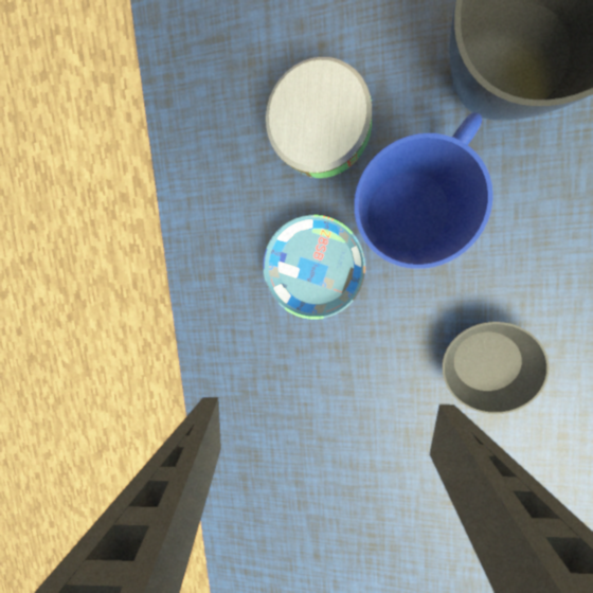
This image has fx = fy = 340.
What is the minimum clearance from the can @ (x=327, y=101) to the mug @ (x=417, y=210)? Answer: 2.3cm
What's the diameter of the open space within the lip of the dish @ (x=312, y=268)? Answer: 8.9cm
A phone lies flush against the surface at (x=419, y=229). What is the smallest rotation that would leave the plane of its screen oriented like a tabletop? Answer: 0 deg
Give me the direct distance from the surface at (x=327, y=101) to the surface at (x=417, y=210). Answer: 11.5cm
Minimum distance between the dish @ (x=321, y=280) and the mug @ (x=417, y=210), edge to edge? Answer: 0.9cm
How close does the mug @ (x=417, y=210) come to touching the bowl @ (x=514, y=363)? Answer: 6.9cm
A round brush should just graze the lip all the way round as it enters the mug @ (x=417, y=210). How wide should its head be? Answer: 7.8cm
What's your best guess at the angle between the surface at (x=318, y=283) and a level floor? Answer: 0 deg
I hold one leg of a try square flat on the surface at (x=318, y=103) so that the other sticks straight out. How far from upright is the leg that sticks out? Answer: 0 deg
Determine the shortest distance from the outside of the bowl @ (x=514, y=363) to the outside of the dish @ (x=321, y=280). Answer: 8.7cm
